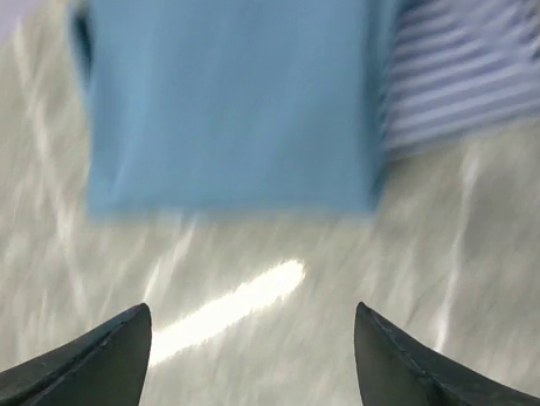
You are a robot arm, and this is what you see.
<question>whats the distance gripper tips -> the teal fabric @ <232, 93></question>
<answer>roughly 5.8 inches</answer>
